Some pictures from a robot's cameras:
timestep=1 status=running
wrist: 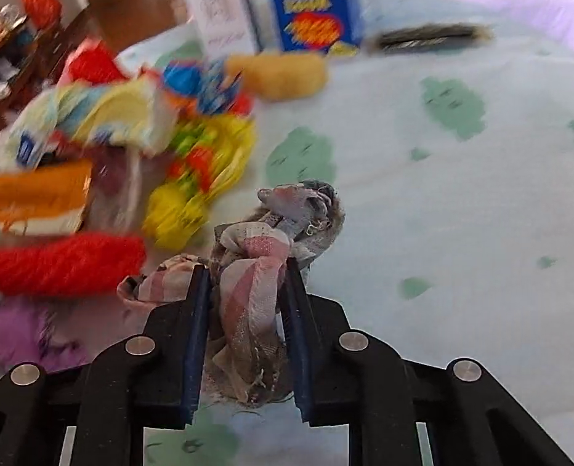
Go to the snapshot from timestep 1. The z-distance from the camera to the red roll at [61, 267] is 15 cm.
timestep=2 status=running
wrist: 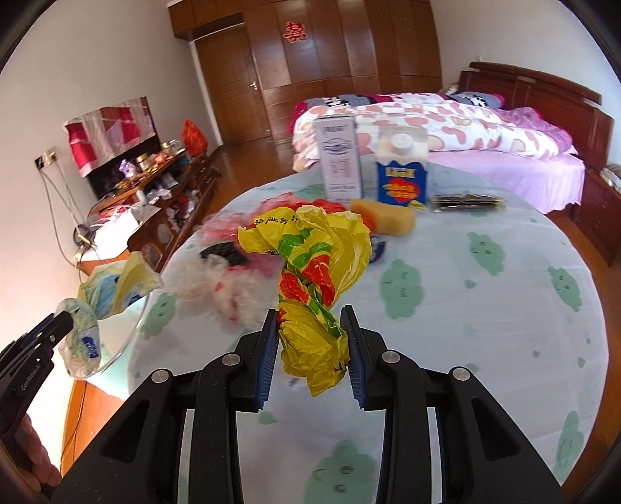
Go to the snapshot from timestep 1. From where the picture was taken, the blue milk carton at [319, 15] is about 29 cm away.
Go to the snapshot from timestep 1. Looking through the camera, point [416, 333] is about 16 cm away.
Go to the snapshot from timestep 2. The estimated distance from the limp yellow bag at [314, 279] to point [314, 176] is 35 cm.
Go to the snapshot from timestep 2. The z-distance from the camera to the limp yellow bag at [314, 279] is 11 cm.
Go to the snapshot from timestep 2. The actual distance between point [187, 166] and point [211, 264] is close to 179 cm.
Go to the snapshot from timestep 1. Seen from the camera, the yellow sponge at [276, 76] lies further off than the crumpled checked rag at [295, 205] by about 14 cm.
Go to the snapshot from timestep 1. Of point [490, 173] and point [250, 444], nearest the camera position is point [250, 444].
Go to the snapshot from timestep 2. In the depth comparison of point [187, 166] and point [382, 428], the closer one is point [382, 428].
